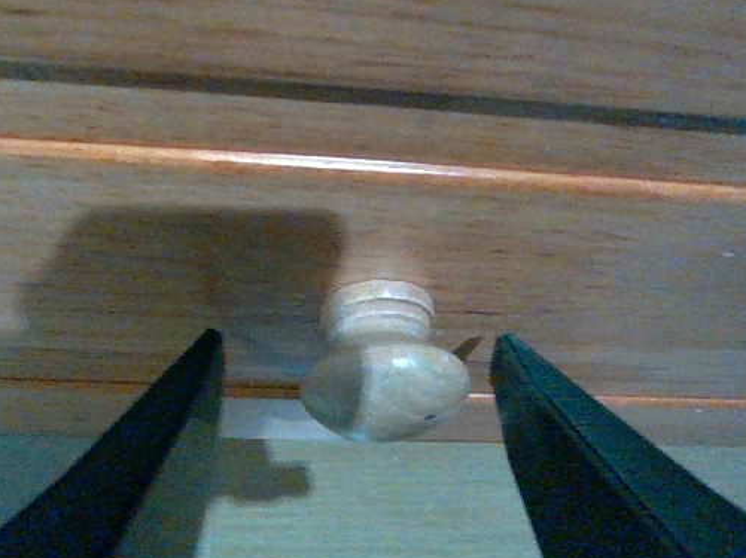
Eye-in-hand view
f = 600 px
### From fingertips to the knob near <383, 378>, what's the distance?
1.8 cm

